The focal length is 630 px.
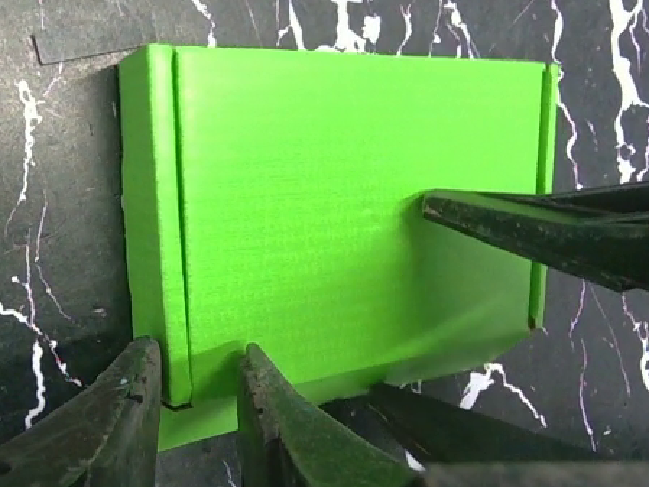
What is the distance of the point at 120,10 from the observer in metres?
0.146

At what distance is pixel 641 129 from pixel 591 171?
3.4 centimetres

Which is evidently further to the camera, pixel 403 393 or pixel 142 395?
pixel 403 393

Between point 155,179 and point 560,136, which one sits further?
point 560,136

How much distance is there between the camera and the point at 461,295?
0.614ft

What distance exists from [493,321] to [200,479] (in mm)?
98

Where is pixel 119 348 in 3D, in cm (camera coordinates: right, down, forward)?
(-5.3, 2.7, 15.4)

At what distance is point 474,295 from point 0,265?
13.0 cm

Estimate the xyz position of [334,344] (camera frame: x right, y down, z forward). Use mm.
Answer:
(2, 26, 163)

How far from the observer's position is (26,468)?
2.59 inches

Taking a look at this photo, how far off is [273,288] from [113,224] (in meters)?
0.043

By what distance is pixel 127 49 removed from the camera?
149mm

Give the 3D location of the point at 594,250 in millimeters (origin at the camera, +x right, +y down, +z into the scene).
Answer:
(52, 2, 136)

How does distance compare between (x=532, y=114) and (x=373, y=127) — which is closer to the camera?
(x=373, y=127)

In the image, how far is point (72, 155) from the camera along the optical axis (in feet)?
0.468

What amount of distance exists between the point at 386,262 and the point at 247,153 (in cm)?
5.0

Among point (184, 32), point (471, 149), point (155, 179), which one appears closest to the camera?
point (155, 179)

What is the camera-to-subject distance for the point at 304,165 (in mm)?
150

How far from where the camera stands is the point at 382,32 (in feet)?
0.637

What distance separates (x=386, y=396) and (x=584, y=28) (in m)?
0.156

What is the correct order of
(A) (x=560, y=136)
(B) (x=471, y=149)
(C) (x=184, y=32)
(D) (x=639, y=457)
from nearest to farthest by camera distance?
(C) (x=184, y=32) → (B) (x=471, y=149) → (A) (x=560, y=136) → (D) (x=639, y=457)

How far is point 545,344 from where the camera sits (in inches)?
10.16

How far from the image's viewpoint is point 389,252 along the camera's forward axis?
17.0 centimetres
